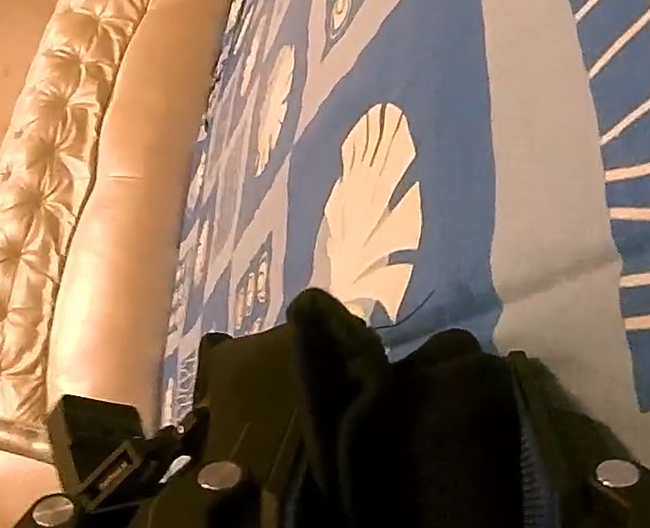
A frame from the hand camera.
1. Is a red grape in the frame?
no
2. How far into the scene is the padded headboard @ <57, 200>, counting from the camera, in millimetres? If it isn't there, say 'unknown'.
1274 millimetres
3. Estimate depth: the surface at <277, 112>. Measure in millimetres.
508 millimetres
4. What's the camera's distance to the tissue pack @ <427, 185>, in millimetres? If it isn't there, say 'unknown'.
unknown
